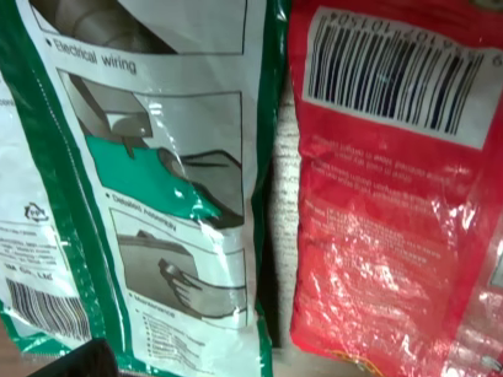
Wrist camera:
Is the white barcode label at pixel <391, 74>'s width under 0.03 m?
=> Yes.
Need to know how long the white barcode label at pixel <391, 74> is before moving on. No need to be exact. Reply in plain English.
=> It's about 0.04 m long.
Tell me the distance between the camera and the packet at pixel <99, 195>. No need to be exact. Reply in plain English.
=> Its depth is about 0.12 m.
